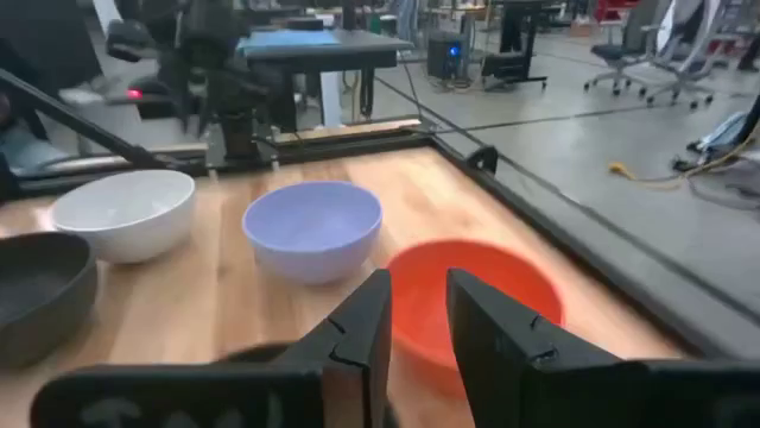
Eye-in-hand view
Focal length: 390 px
Should the camera swing left or right to carry the black bowl located at (x=49, y=271) away from the centre of the view?
right

With 12 o'clock as straight ahead, which is closer to the direction of the black bowl located at (x=49, y=271) for a viewer at the camera looking where it looks: 3 o'clock or 9 o'clock?
9 o'clock

